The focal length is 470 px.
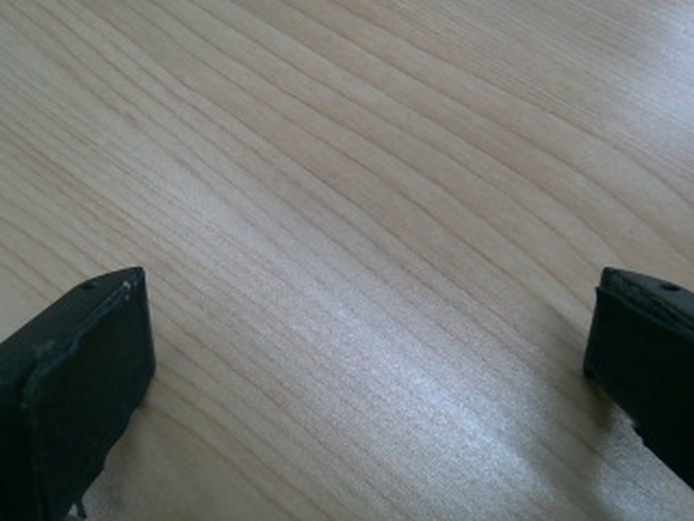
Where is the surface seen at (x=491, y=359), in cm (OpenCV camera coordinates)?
(3.0, 2.1, 10.1)

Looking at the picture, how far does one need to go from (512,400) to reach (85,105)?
0.439 feet

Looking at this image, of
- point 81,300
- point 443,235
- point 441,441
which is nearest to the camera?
point 81,300

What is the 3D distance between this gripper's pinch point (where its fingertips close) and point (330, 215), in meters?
0.019

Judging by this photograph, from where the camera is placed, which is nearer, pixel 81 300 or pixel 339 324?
pixel 81 300

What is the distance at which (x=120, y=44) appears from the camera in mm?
142

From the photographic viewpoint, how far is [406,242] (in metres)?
0.113

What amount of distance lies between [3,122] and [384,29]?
0.115 metres

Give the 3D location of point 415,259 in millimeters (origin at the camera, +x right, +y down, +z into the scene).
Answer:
(16, 0, 111)

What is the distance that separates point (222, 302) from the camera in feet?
0.342

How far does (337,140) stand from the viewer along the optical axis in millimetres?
126

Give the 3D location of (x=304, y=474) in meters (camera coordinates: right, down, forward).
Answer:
(-0.008, 0.041, 0.089)

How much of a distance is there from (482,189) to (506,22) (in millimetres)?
66

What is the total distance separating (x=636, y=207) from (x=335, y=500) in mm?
99

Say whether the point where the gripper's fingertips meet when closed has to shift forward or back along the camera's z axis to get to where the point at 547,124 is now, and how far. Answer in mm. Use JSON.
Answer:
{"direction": "forward", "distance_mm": 18}

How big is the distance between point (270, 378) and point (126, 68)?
10.3 centimetres

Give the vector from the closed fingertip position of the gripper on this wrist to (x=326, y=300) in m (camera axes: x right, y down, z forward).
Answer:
(-0.009, 0.003, -0.007)

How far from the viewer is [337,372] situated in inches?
3.87

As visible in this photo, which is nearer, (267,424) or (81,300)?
(81,300)

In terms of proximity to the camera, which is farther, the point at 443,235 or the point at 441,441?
the point at 443,235

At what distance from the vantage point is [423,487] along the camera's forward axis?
89 mm

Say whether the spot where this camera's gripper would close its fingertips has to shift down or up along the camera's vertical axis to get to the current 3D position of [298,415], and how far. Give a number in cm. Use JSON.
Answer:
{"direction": "down", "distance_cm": 2.5}

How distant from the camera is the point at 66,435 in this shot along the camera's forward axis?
0.060 m

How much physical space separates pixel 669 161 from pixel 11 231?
0.168 metres

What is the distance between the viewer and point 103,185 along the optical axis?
11.8cm

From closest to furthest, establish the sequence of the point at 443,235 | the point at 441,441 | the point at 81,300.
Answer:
the point at 81,300 → the point at 441,441 → the point at 443,235

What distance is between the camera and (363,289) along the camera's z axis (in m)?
0.107
